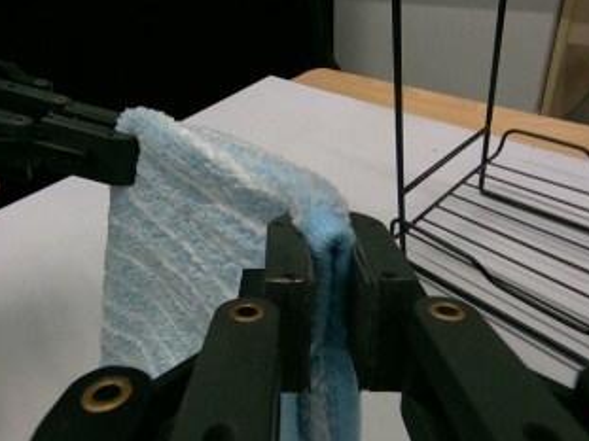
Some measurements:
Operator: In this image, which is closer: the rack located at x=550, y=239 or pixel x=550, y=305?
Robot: pixel x=550, y=305
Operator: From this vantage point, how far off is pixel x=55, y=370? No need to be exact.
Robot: approximately 29 cm
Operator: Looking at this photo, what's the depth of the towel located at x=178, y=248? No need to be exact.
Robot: approximately 16 cm
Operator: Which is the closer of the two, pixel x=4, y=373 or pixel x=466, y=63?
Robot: pixel x=4, y=373
